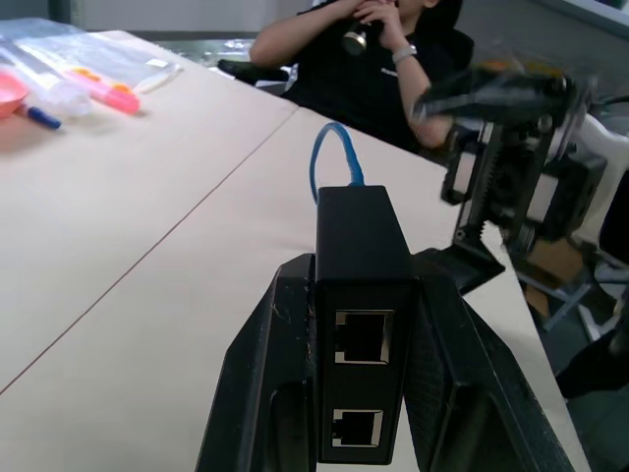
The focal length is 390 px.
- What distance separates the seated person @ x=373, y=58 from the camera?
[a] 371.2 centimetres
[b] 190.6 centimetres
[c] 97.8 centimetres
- [c]
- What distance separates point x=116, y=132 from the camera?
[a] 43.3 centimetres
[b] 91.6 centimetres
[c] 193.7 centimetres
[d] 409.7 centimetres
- [a]
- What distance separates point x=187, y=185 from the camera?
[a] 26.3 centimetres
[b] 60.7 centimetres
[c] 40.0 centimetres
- [c]
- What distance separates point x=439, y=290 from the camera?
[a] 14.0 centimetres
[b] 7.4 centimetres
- [b]
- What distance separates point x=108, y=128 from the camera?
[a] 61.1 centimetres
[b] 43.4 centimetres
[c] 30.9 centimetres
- [b]
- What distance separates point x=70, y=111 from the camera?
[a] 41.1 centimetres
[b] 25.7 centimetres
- [a]
